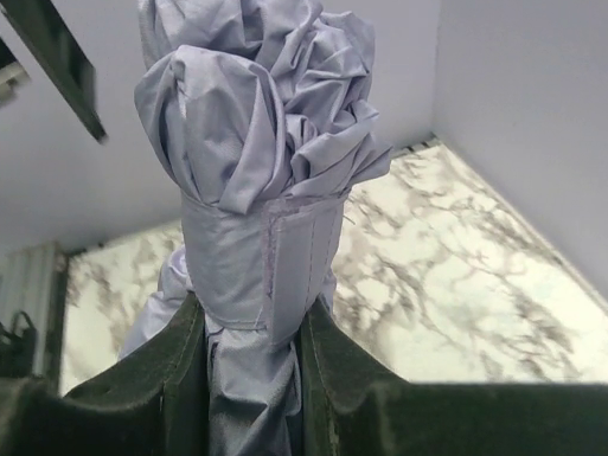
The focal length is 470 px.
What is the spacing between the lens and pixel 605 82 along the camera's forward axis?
0.516 metres

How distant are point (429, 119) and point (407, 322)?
0.458m

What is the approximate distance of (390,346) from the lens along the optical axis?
597 mm

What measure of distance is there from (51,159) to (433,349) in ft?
2.107

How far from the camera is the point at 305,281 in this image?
0.107 meters

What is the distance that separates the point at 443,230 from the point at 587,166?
0.211 metres

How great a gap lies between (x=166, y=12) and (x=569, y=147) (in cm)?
61.9

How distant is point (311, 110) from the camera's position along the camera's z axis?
100 millimetres

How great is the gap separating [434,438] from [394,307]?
2.048 feet

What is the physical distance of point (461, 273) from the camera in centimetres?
66.5

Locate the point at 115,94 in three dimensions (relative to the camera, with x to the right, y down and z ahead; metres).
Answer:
(-0.285, -0.202, 0.691)

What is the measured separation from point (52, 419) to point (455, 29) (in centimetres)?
82.4

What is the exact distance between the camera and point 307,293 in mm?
109

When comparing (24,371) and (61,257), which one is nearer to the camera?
(24,371)

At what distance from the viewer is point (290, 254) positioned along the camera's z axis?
3.96 inches

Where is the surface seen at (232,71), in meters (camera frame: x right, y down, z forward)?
(-0.014, -0.031, 0.092)

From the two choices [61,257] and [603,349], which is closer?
[603,349]

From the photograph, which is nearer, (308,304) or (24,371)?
(308,304)

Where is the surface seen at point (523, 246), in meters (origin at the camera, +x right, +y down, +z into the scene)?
(0.315, 0.028, 0.684)

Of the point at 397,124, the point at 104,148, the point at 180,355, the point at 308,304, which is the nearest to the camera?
the point at 180,355

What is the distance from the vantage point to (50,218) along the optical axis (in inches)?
31.42

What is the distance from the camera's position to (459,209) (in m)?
0.755

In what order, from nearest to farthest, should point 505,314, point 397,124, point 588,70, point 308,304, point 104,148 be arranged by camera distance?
point 308,304, point 588,70, point 505,314, point 104,148, point 397,124
